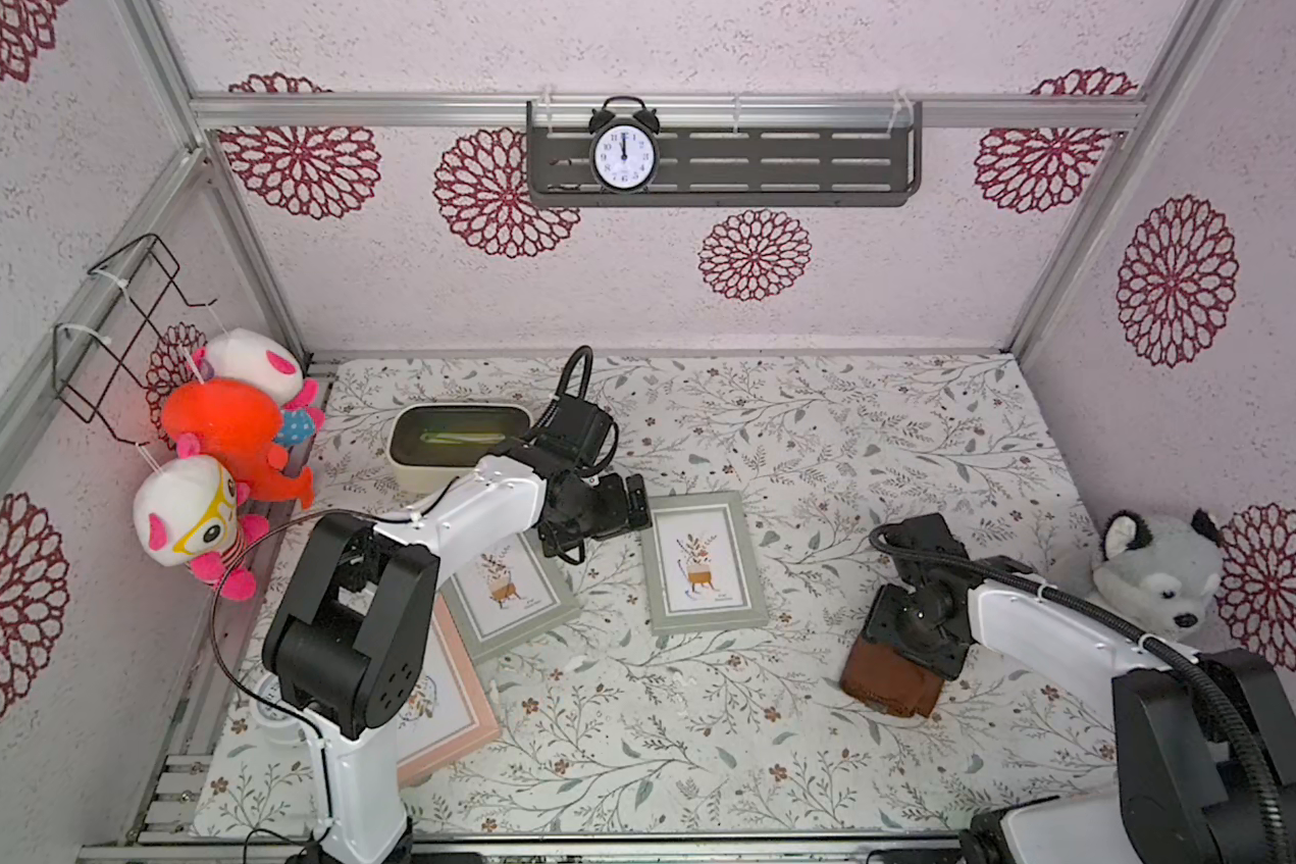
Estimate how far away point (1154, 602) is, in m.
0.776
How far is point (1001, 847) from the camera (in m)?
0.658
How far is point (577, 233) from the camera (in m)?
1.111
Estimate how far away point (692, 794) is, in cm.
82.1
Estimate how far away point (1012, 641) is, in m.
0.607
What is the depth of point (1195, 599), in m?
0.768
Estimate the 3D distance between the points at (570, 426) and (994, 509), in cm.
64.4
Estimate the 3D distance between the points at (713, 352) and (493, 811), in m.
0.760
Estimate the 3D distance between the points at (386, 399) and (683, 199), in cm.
56.1
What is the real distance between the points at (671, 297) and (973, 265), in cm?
46.3
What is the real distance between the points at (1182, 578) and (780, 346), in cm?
66.0
